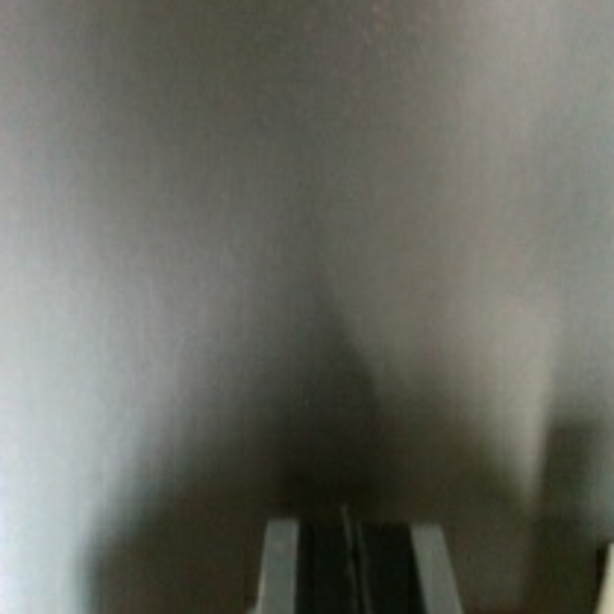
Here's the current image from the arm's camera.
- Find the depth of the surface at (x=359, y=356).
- Roughly 82mm from the viewpoint.
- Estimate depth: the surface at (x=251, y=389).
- 82mm, roughly.
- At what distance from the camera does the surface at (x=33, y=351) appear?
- Around 78mm.
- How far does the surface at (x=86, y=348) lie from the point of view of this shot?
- 79mm, roughly.
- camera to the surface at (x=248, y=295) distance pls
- Close to 78mm.
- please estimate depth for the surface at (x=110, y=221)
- Estimated at 74mm.
